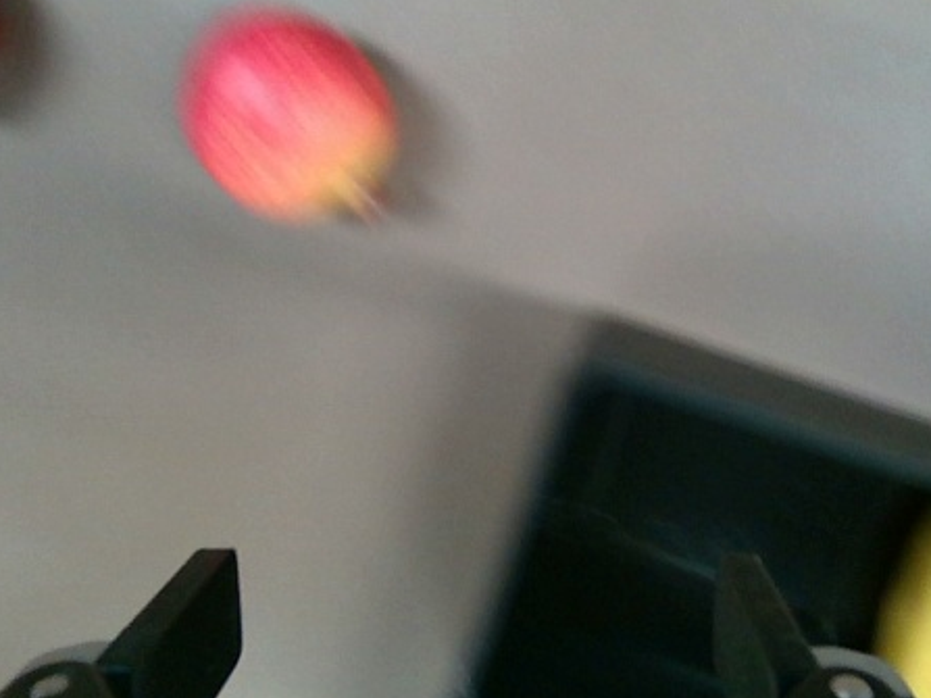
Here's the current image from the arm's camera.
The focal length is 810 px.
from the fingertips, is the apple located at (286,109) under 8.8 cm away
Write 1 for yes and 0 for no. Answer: 0
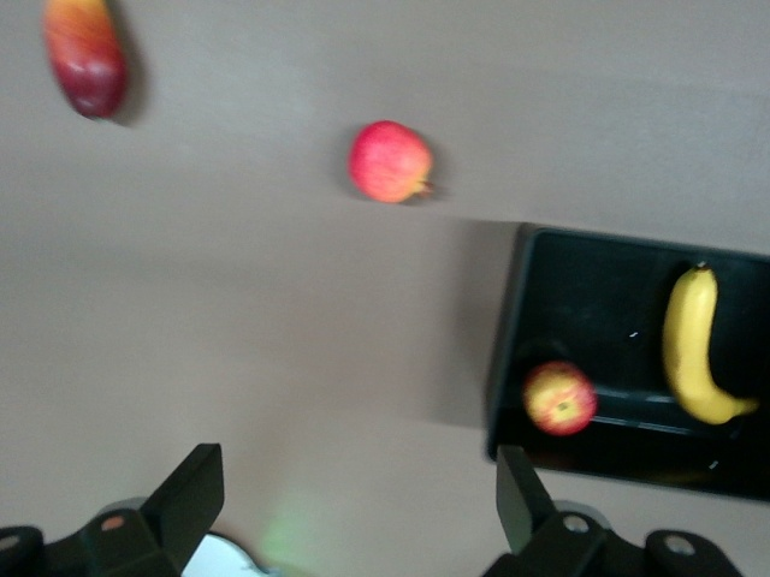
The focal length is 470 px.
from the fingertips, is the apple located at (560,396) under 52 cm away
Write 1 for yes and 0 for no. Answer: 1
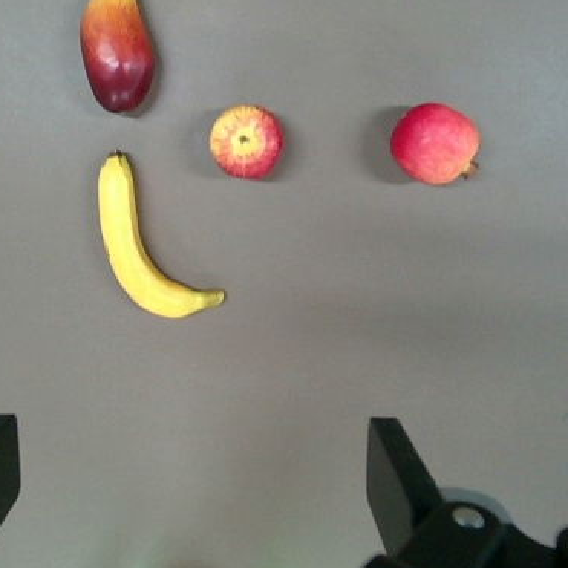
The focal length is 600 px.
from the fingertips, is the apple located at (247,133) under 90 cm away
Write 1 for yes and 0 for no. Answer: 1
